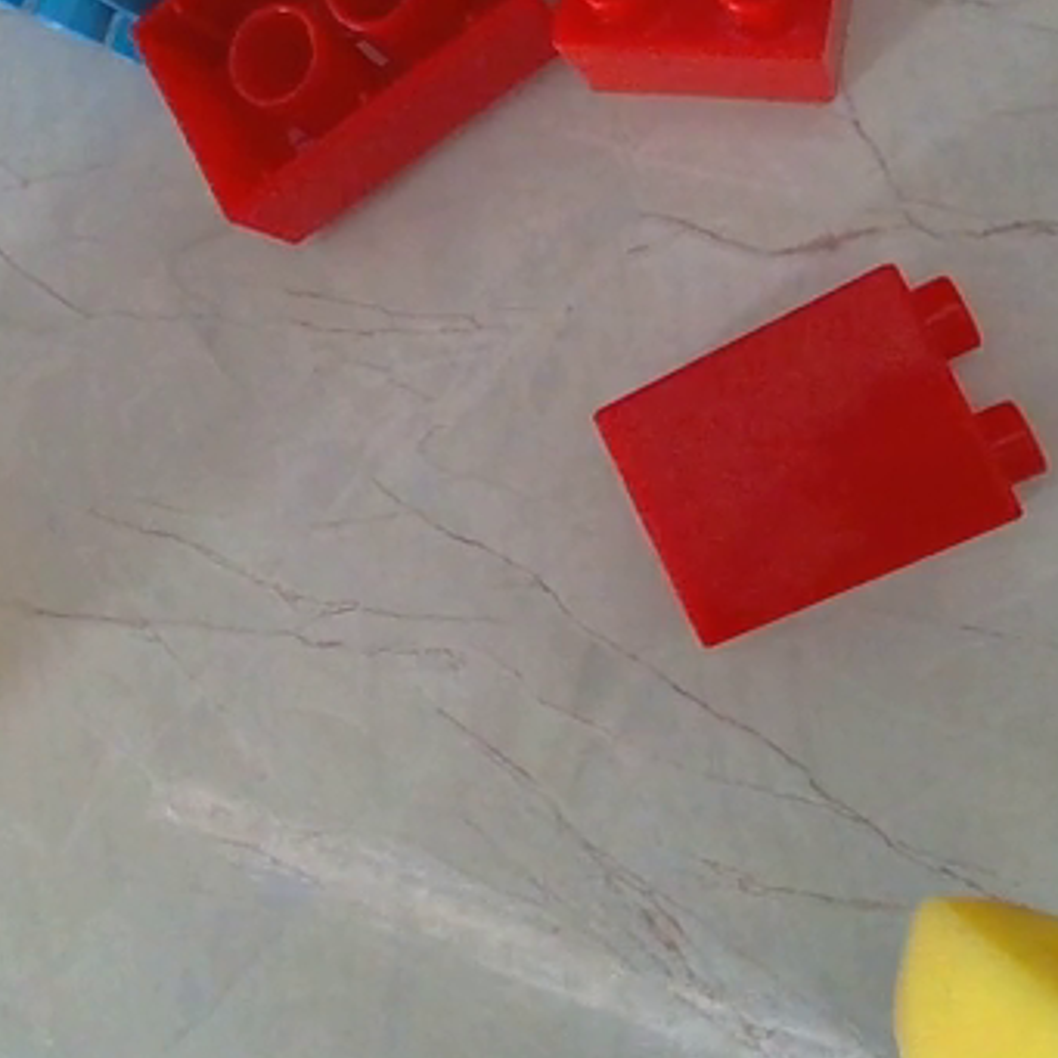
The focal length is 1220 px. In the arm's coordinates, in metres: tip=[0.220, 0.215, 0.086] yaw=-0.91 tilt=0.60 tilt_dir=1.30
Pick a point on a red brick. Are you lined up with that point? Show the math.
Red brick: at (817, 451)
Going straight down, the gripper lands at: (630, 773)
Offset right in the image ≈ 0.025 m
Offset up in the image ≈ 0.042 m
Image right, in the arm's axes = (cos(yaw), sin(yaw)) = (cos(-0.91), sin(-0.91)) = (0.614, -0.790)
Image up, in the arm's axes = (-sin(yaw), cos(yaw)) = (0.790, 0.614)
Move = offset right * image right + offset up * image up = 0.025 * (0.614, -0.790) + 0.042 * (0.790, 0.614) = (0.049, 0.006) m
Goal = tip + move = (0.220, 0.215) + (0.049, 0.006) = (0.269, 0.221) m
Distance to move = sqrt(0.049^2 + 0.006^2) = 0.049 m
Lined up (within 0.02 m)? 0.049 >= 0.02, so no
